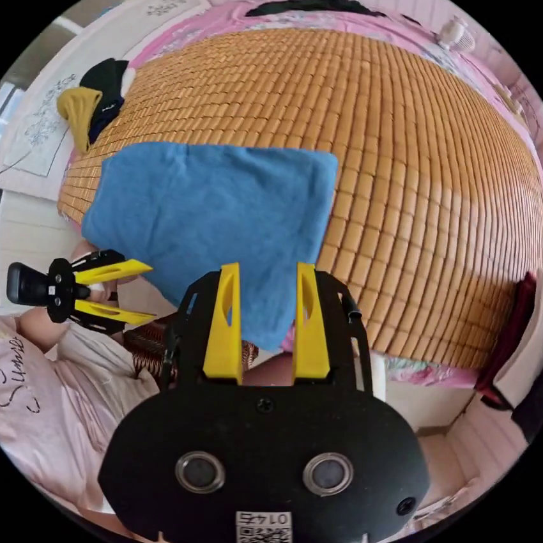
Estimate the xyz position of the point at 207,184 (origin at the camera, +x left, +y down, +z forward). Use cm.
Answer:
(10.4, -14.2, 25.9)

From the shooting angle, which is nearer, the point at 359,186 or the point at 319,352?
the point at 319,352

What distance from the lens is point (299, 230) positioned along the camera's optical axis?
23.2cm

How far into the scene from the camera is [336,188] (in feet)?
0.762

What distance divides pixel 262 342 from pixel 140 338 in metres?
0.412

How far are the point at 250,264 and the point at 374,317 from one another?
0.192m

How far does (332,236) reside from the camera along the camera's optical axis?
0.235 meters

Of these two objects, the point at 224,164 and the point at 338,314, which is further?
the point at 224,164

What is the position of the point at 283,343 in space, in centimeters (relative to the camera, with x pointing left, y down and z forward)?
(-1.8, 10.8, 25.6)

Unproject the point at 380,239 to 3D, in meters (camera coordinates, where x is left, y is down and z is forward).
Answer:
(-0.152, -0.044, 0.220)

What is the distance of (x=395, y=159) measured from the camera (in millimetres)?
208

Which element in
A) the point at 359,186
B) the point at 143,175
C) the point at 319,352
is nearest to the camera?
the point at 319,352

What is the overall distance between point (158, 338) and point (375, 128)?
0.704 meters

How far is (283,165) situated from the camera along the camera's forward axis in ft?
0.780

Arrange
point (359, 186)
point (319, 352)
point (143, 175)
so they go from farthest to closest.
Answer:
point (143, 175), point (359, 186), point (319, 352)

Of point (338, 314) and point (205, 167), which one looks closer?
point (338, 314)

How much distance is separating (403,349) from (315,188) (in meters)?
0.275

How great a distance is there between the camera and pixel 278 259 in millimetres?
241

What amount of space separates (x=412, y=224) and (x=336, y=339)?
0.250 m

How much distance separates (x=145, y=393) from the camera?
27.0cm

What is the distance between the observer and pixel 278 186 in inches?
9.45

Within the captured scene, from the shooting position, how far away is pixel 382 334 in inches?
8.80

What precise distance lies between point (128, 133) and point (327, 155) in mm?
579
